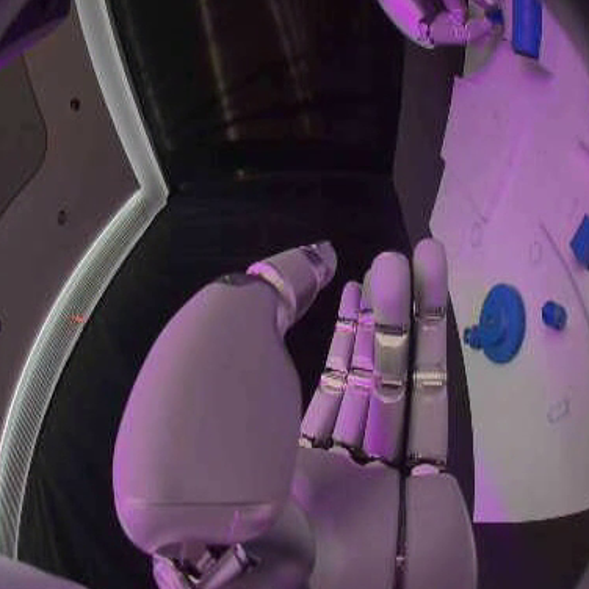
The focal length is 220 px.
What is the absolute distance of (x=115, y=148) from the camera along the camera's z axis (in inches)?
56.56

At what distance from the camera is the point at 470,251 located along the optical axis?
0.214 meters

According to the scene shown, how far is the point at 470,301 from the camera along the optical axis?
0.687ft

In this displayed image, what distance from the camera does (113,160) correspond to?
4.730 feet
